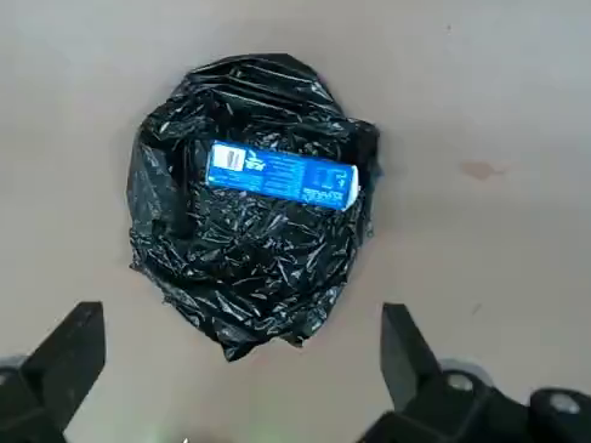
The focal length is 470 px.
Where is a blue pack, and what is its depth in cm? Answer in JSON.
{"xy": [310, 181], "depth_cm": 57.9}
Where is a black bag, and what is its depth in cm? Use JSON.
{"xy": [253, 266], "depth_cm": 65.6}
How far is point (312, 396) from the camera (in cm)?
70.0
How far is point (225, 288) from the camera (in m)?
0.638
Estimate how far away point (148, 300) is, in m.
0.677
